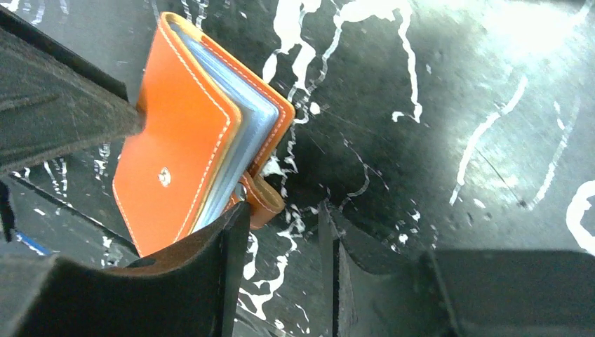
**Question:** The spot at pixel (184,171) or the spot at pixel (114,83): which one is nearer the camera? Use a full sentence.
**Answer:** The spot at pixel (184,171) and the spot at pixel (114,83) differ in depth, and the closer of them is the spot at pixel (184,171).

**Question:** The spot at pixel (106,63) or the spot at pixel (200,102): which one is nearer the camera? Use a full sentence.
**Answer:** The spot at pixel (106,63) and the spot at pixel (200,102) differ in depth, and the closer of them is the spot at pixel (200,102).

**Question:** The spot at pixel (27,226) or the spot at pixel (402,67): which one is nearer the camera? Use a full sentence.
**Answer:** The spot at pixel (27,226) and the spot at pixel (402,67) differ in depth, and the closer of them is the spot at pixel (402,67).

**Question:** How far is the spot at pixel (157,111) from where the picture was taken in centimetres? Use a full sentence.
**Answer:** The estimated depth of the spot at pixel (157,111) from the camera is 13.2 centimeters.

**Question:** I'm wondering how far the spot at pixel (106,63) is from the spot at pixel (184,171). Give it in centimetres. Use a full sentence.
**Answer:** The spot at pixel (184,171) and the spot at pixel (106,63) sit about 10.0 centimeters from each other.

